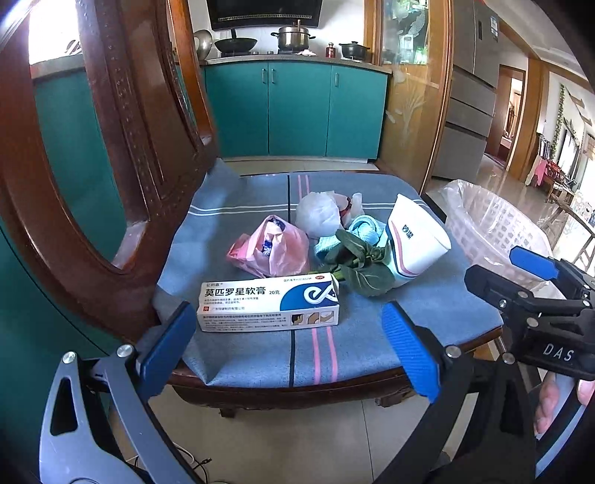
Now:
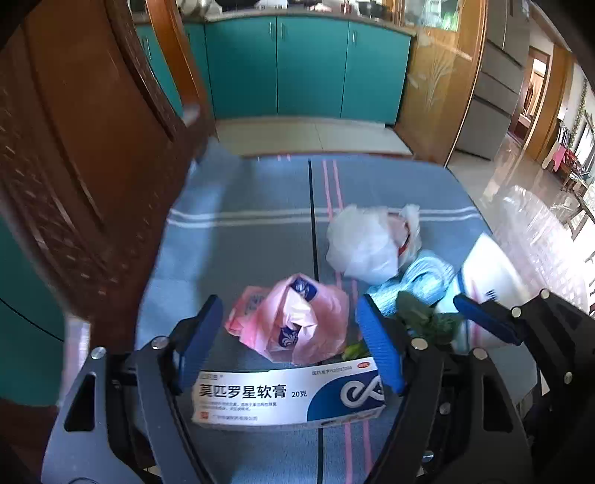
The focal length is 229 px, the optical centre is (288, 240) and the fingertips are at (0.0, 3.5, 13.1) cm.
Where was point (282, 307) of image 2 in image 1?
[263, 232]
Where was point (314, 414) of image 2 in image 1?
[285, 306]
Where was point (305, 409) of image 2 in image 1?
[278, 302]
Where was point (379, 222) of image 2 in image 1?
[327, 195]
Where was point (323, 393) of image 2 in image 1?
[291, 292]
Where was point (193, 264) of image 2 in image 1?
[204, 234]
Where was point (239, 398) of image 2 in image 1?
[232, 295]
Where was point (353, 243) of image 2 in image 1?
[310, 207]
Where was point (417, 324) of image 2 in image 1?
[354, 249]
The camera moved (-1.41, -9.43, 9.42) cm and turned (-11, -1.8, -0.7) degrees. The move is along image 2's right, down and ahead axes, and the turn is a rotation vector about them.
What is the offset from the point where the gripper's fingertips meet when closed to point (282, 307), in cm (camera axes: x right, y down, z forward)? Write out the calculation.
Same point in image 1: (263, 232)
Lens distortion: small
Without the rotation = (263, 232) rotated by (11, 1.8, 0.7) degrees = (270, 187)
Shift in y = 187 - 307 = -120 px
Pixels from centre = 187 - 240 = -53 px
Depth = (focal length · move down - pixels from centre · move ahead) / shift = (229 · (-9.43) - (-53) · 9.42) / (-120) = (-2159.47 - (-499.26)) / (-120) = -1660.21 / (-120) = 13.8 cm
Right of the camera ≈ -0.3 cm
Down from the camera ≈ 4.2 cm
Offset = (right, down, depth) - fingertips = (-0.3, 4.2, 13.8) - (0.0, 3.5, 13.1) = (-0.3, 0.7, 0.7) cm
Between the fingers? maybe
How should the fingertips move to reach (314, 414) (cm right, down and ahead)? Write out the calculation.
Same point in image 1: (285, 306)
Lens distortion: too large to triangulate
Estimated depth ≈ 11.8 cm
Right of the camera ≈ 1.7 cm
Down from the camera ≈ 11.4 cm
Offset = (right, down, depth) - fingertips = (1.7, 11.4, 11.8) - (0.0, 3.5, 13.1) = (1.7, 7.9, -1.3) cm
Between the fingers? no
